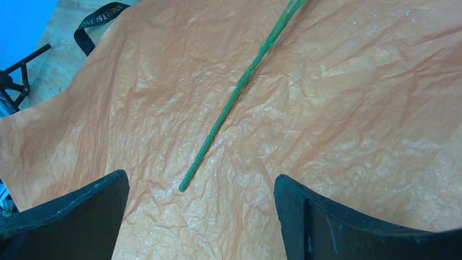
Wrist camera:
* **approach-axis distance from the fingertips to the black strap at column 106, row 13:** 37.7 centimetres
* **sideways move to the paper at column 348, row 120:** 11.3 centimetres right
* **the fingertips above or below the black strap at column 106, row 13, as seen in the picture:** below
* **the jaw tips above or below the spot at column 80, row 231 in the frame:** above
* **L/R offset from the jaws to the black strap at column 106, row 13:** 17.5 centimetres left
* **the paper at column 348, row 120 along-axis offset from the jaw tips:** 6.3 centimetres
